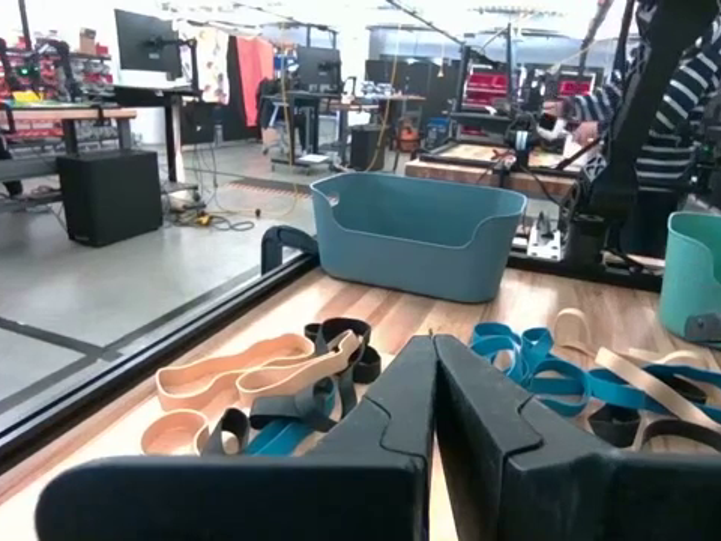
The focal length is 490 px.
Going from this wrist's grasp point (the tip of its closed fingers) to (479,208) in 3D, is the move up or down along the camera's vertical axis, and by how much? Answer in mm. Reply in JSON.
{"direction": "up", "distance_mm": 114}

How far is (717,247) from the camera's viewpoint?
619mm

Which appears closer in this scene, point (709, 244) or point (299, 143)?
point (709, 244)

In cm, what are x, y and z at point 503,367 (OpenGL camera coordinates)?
(13.3, -8.9, -44.1)

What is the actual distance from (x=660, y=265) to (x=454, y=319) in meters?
0.382

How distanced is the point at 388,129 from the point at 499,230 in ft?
15.750

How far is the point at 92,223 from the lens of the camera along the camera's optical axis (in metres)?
3.379

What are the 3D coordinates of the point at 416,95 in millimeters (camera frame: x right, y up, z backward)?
(569, 1751, -4856)

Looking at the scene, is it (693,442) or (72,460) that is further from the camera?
(693,442)

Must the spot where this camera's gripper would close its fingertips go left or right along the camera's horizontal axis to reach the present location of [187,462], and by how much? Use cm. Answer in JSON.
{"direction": "left", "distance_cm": 3.0}

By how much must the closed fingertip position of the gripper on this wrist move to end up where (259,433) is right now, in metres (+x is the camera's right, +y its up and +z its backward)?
(-0.089, -0.096, -0.240)

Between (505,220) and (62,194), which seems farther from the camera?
(62,194)

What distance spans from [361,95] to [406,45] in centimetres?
65.8

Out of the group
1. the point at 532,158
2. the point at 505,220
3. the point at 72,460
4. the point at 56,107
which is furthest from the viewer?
the point at 56,107

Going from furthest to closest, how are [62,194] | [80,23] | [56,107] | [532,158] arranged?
[80,23], [62,194], [56,107], [532,158]

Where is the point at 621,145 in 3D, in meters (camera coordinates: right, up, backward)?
(0.345, 0.166, -0.621)

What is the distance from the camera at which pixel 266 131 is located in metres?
5.272

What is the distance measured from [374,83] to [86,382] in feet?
16.611

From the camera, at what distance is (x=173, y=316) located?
2509mm

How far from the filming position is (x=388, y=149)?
533.2 cm

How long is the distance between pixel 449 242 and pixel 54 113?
3125mm

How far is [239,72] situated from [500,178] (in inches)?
148.64

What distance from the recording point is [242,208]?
4639mm

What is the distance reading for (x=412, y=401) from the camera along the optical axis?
0.072 m

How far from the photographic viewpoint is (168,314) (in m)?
2.526

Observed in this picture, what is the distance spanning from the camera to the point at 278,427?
1.126ft

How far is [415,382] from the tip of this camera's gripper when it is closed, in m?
0.031
